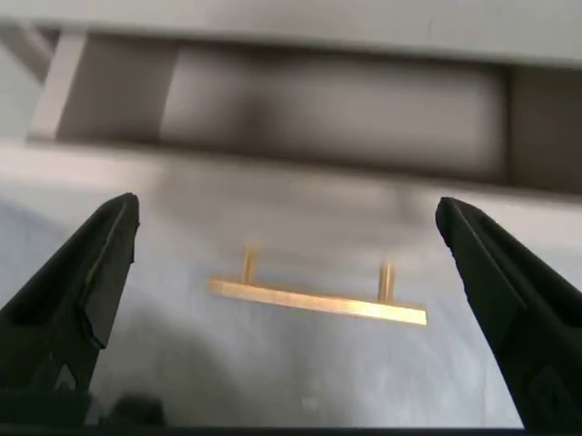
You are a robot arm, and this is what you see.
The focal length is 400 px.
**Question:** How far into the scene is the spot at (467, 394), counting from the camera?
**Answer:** Approx. 0.653 meters.

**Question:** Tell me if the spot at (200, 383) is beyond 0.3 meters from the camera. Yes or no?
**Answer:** Yes.

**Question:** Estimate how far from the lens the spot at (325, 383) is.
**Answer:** Approx. 0.657 meters.

